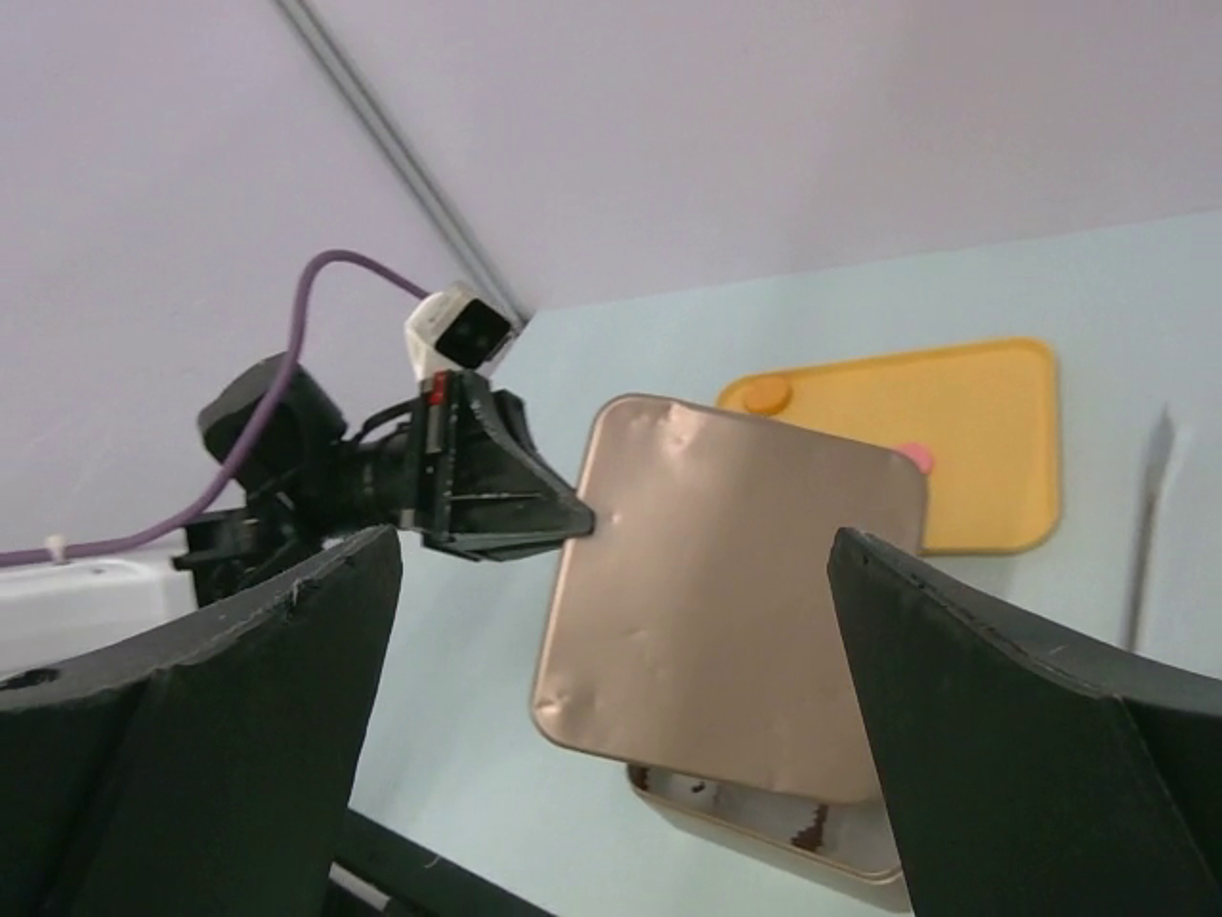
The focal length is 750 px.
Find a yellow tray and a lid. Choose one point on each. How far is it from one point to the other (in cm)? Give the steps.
Yellow tray: at (978, 402), depth ~ 60.8 cm
Lid: at (694, 658), depth ~ 36.8 cm
Offset in the image plane ~ 29.6 cm
Depth offset = 60.8 - 36.8 = 24.0 cm
Straight-line distance = sqrt(offset in the image plane**2 + depth offset**2) = sqrt(29.6**2 + 24.0**2) = 38.1 cm
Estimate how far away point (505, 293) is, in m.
1.119
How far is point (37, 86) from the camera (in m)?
0.678
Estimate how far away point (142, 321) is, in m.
0.750
